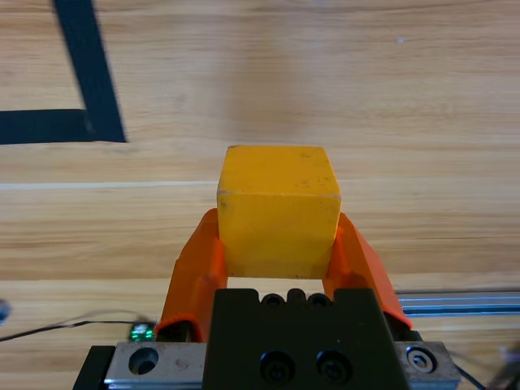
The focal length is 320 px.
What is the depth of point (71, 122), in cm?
18.2
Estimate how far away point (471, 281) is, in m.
0.27
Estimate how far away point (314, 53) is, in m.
0.16
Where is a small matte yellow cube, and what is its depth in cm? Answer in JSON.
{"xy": [279, 198], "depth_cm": 10.9}
